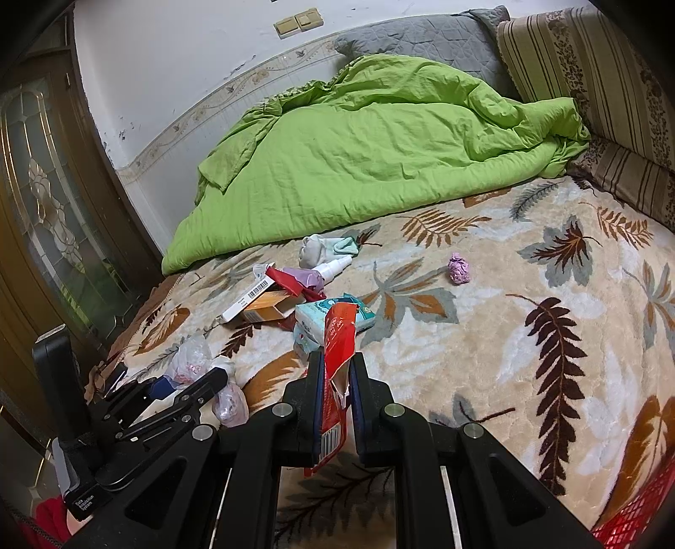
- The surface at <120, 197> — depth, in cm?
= 83.8
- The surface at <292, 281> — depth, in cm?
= 31.5
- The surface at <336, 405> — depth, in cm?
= 9.6
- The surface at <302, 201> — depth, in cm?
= 55.1
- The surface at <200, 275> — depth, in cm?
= 62.1
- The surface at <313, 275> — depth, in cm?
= 33.0
